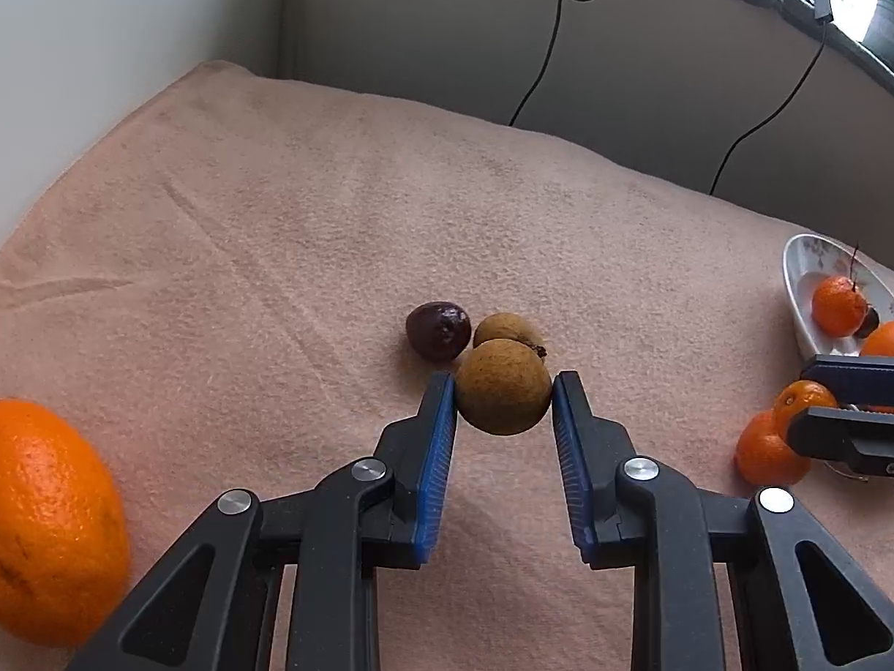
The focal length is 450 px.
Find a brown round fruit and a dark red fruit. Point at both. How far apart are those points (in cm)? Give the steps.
Brown round fruit: at (503, 382), depth ≈ 11.0 cm
Dark red fruit: at (438, 329), depth ≈ 15.9 cm
Offset across the image ≈ 2.4 cm
Depth offset = 15.9 − 11.0 = 4.9 cm
Straight-line distance = √(offset across the image² + depth offset²) = √(2.4² + 4.9²) = 5.5 cm
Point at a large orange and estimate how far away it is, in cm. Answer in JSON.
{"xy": [763, 458], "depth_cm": 14.9}
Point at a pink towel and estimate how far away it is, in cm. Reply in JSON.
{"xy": [206, 295], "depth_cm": 15.0}
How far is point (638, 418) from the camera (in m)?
0.172
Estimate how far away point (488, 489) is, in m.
0.136
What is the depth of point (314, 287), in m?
0.170
